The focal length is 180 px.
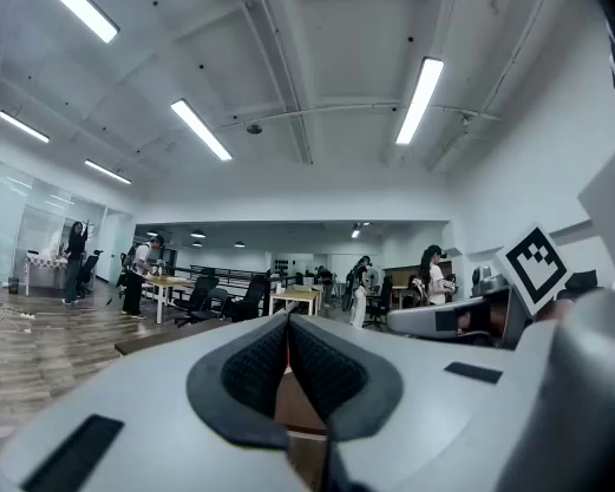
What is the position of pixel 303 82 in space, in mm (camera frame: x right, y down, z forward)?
(15, -1938, 1614)

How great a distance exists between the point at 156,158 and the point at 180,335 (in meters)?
4.618

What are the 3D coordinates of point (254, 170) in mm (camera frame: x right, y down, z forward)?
(-1138, -1649, 3532)

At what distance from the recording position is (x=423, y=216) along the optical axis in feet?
9.603

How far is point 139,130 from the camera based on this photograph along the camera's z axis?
2.177 meters

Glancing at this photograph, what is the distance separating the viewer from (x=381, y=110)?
208.0 cm

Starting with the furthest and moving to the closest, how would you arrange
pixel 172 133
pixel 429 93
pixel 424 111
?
1. pixel 172 133
2. pixel 424 111
3. pixel 429 93

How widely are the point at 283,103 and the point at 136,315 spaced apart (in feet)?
14.288

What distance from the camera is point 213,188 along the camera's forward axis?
3639mm

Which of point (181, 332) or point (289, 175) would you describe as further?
point (289, 175)

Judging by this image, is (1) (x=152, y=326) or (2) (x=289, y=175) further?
(2) (x=289, y=175)

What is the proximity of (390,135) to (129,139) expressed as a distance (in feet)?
17.415

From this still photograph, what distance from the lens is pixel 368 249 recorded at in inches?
205.64

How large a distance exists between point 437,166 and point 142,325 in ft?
19.435

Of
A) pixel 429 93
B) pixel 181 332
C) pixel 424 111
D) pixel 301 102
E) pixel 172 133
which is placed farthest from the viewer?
pixel 172 133

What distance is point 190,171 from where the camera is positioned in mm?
3814

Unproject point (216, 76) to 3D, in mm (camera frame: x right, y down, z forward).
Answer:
(-1162, -2286, 1571)

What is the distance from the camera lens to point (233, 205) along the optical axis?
11.494 ft

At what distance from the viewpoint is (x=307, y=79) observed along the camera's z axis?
5.297 feet

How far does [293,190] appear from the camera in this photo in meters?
3.358

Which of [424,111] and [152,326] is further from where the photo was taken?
[152,326]

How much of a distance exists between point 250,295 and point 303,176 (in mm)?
2477

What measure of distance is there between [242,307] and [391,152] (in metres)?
3.645
